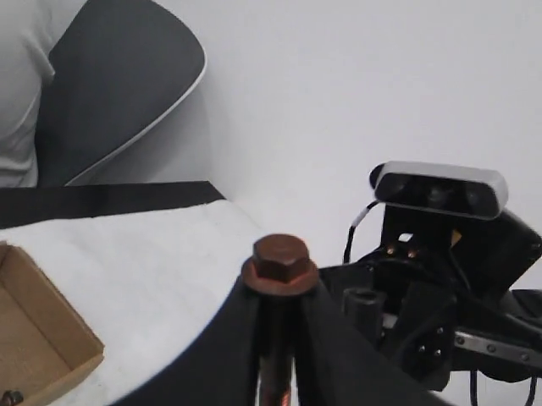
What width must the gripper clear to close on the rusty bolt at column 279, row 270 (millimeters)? I'd estimate 18 mm.
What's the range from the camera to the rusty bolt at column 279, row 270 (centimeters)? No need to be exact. Looks like 10 cm.
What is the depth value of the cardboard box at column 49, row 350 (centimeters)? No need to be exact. It's about 39 cm away.
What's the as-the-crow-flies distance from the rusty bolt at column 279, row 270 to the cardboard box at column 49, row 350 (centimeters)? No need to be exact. My estimate is 39 cm.
